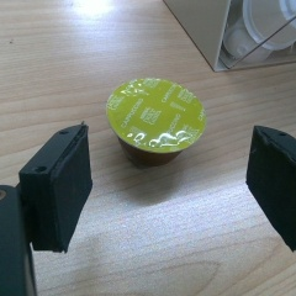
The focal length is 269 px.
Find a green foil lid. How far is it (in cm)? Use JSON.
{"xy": [155, 121], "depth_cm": 13.7}
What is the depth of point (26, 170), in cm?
7.3
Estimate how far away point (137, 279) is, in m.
0.127
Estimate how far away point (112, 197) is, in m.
0.149
